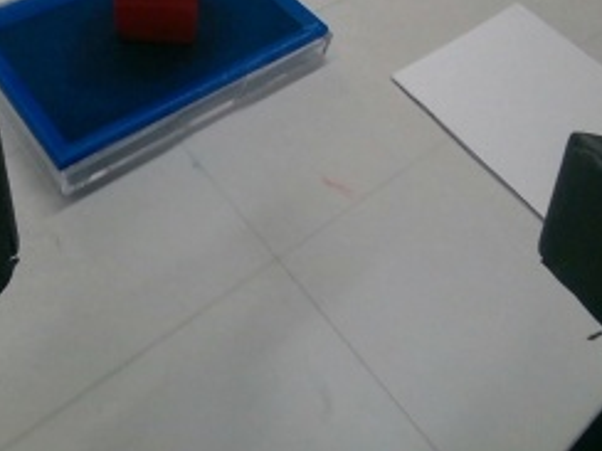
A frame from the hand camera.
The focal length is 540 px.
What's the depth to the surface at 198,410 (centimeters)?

The depth is 16.7 cm.

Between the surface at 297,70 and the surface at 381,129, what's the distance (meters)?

That's roughly 0.047 m.

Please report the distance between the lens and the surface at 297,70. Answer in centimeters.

Roughly 24.3 cm from the viewpoint.

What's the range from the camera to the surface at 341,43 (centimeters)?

Somewhere near 25.8 cm.

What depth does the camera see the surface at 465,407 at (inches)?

It's 7.4 in away.

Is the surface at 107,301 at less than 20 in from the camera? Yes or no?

Yes.

